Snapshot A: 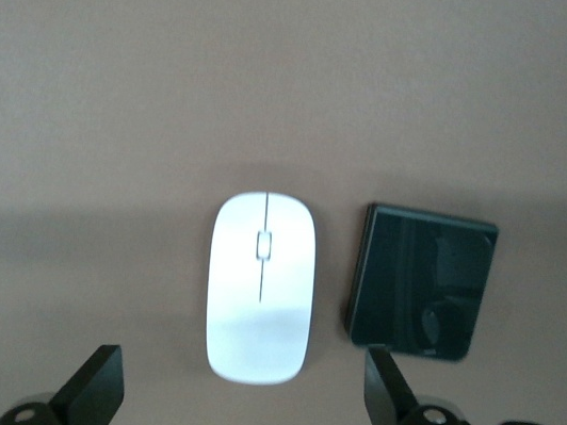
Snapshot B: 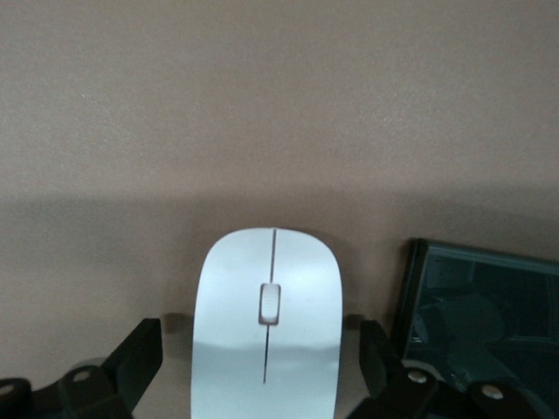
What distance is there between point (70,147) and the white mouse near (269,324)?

108 millimetres.

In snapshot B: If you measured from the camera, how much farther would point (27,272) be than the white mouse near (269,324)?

22 millimetres.

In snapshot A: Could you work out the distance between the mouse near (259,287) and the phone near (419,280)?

90 millimetres.

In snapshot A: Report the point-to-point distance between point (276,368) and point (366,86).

163 millimetres.

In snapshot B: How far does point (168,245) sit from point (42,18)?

102 millimetres.

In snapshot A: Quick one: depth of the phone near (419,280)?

232 millimetres.

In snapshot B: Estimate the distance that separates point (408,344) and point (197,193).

105 millimetres.

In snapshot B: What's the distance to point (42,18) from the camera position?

133 millimetres.

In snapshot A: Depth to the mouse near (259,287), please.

216 millimetres.

